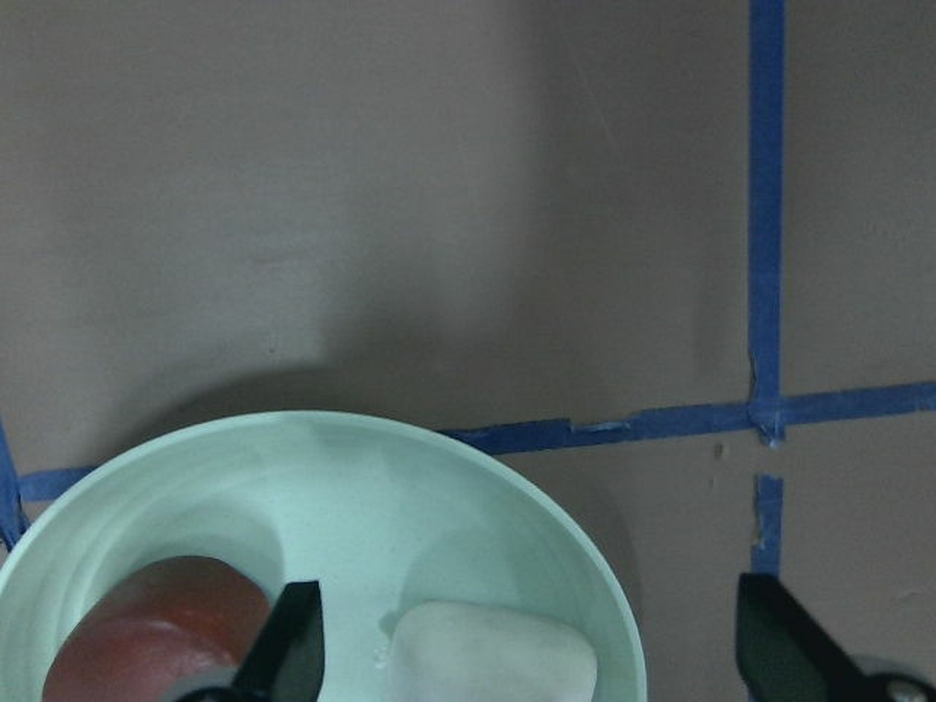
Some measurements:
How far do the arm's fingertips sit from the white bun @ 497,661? Around 0.047 meters, I'd say.
